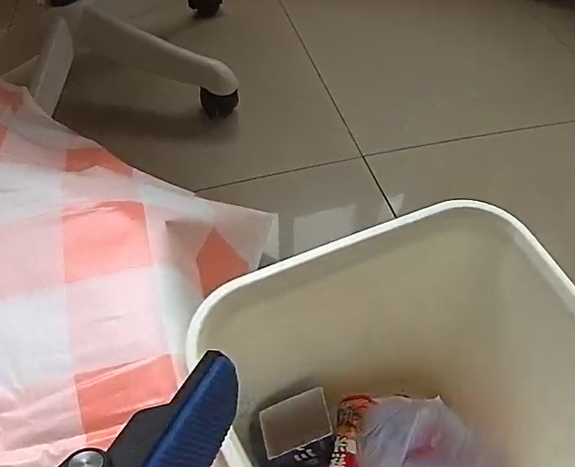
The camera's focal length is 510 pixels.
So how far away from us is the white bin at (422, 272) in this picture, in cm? 34.0 centimeters, roughly.
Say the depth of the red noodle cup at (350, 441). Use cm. It's 37.8 centimeters away.
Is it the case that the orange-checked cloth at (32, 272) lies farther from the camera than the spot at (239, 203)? no
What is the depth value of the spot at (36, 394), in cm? Roughly 24.2 centimeters from the viewpoint.
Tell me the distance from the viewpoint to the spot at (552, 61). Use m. Around 0.918 meters.
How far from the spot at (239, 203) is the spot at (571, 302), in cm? approx 46.1 centimeters
